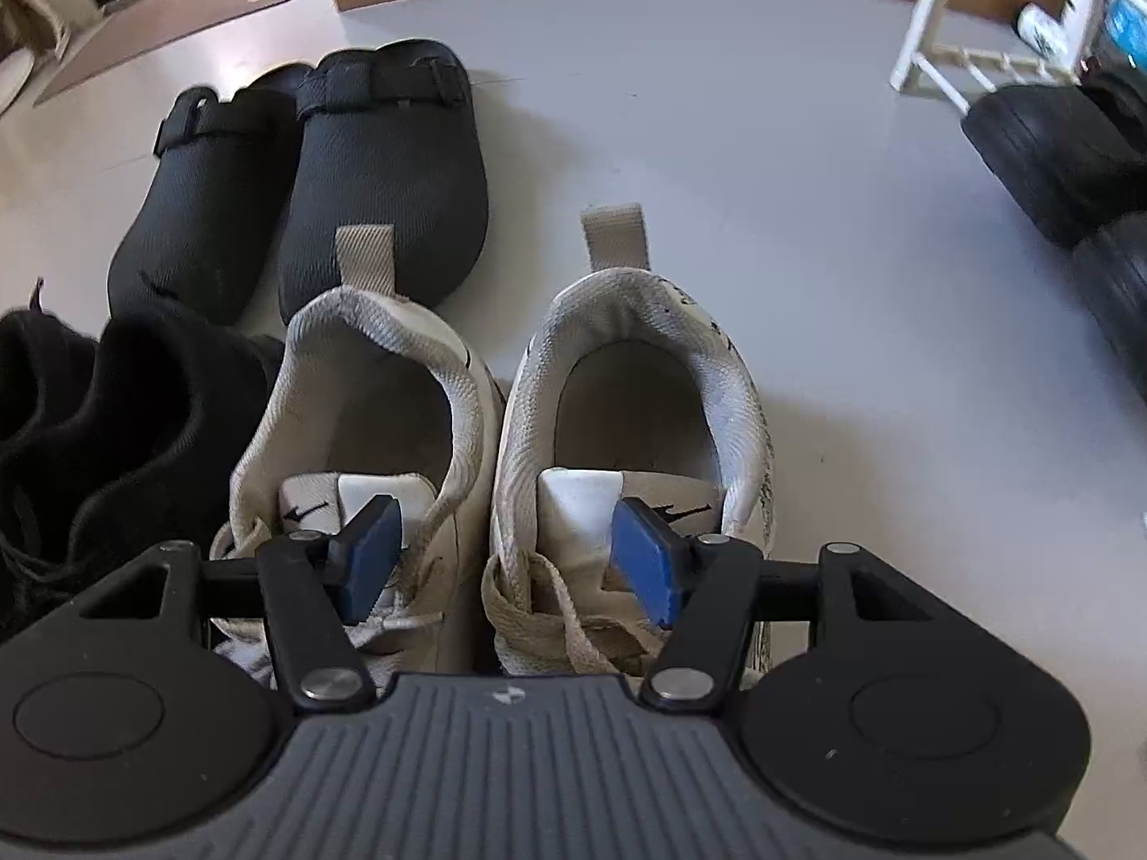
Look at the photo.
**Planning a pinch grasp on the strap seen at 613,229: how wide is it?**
About 0.8 inches

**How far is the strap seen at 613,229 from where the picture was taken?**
About 7.3 inches

